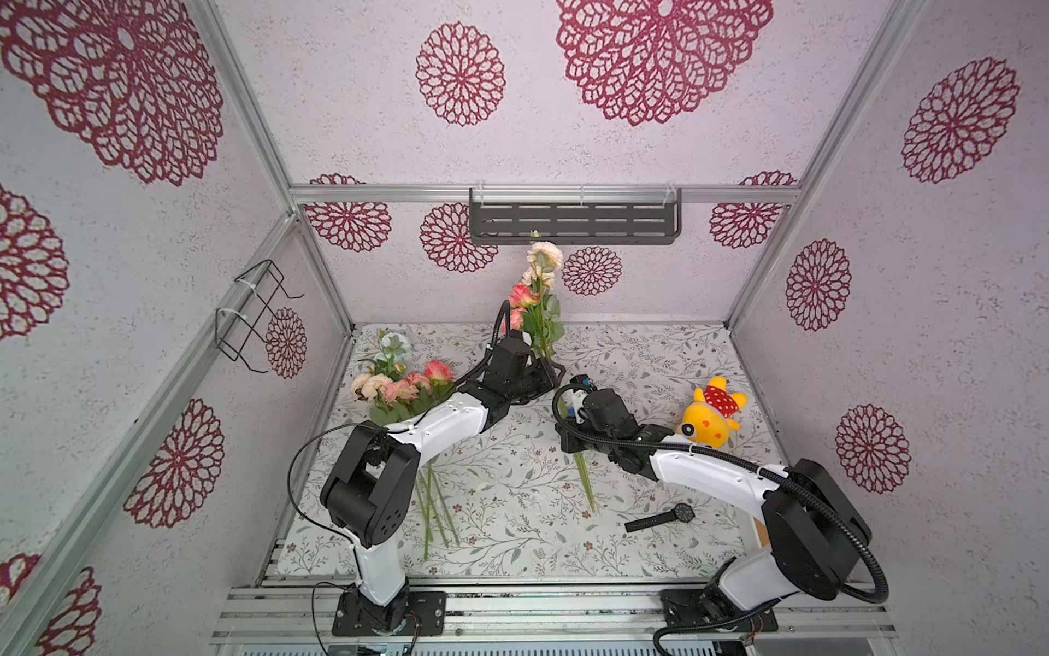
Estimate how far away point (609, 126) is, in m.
0.851
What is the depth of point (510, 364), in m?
0.699
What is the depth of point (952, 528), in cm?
64.5
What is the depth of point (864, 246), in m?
0.809
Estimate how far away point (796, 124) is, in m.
0.857
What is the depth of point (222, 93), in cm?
75.9
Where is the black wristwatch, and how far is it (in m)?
(683, 512), 0.873 m
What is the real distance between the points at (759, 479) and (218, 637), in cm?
95.3
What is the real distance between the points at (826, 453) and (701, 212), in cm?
62.7
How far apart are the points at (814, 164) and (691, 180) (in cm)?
25.1
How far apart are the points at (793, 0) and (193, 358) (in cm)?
118.6
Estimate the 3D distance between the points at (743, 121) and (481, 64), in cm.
54.8
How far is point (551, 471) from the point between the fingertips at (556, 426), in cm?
12.5
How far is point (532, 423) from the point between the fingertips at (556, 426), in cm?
14.9
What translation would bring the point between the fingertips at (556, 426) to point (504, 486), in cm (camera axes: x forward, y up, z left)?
3.4, -14.2, 11.6
